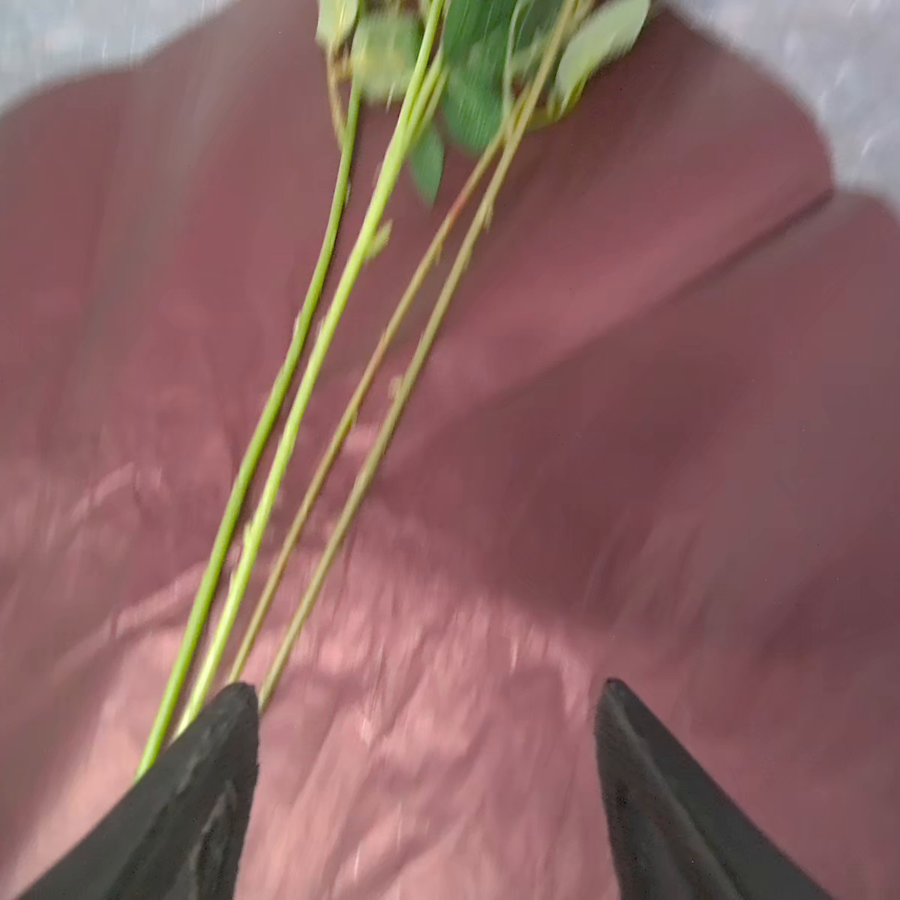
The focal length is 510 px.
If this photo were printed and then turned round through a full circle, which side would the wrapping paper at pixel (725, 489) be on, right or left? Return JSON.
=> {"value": "right"}
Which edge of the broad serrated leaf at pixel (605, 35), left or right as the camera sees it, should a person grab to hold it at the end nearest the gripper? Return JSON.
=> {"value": "left"}
